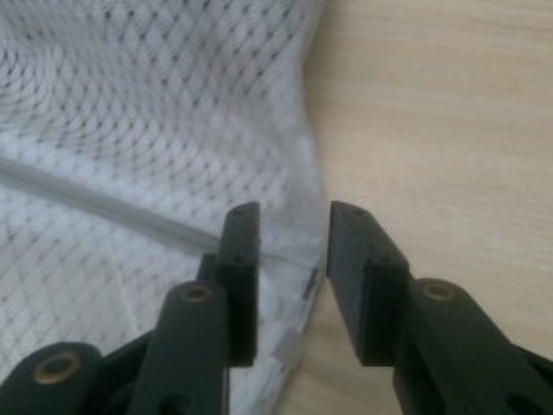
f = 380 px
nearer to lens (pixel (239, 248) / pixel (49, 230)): pixel (239, 248)
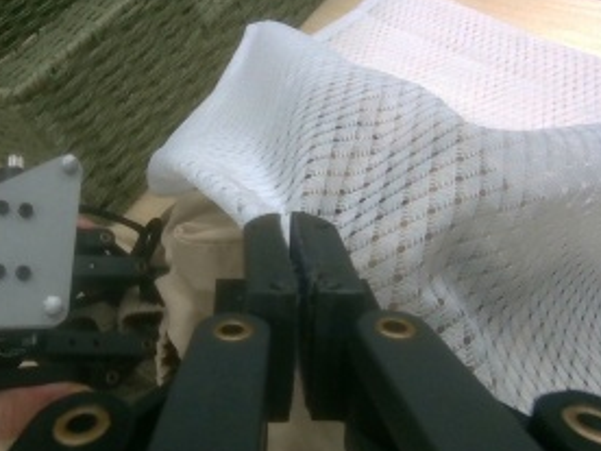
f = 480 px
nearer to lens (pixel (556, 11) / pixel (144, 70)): pixel (144, 70)
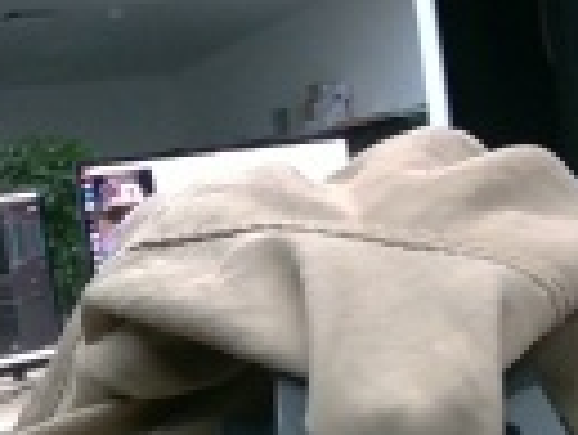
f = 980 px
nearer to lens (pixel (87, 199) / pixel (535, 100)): pixel (535, 100)
